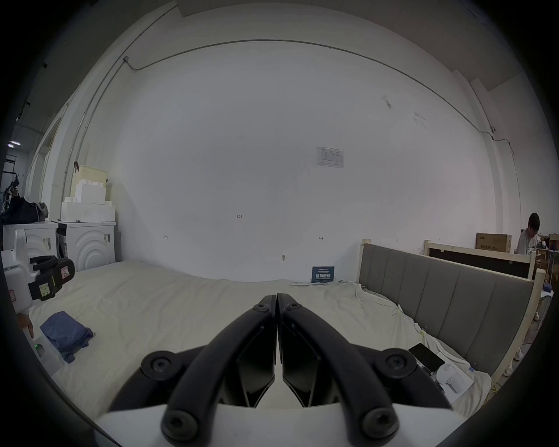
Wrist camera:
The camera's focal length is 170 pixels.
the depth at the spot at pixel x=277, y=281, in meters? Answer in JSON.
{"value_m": 1.142}
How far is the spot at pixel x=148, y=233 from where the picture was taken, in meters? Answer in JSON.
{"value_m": 1.154}
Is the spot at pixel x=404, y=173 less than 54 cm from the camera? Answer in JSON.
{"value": false}
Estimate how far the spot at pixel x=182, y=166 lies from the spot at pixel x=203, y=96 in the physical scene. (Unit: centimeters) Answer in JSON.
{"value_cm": 73.8}
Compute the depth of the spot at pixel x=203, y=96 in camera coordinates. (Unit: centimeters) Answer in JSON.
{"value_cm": 115.6}
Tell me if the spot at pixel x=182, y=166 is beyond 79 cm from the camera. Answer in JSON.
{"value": true}
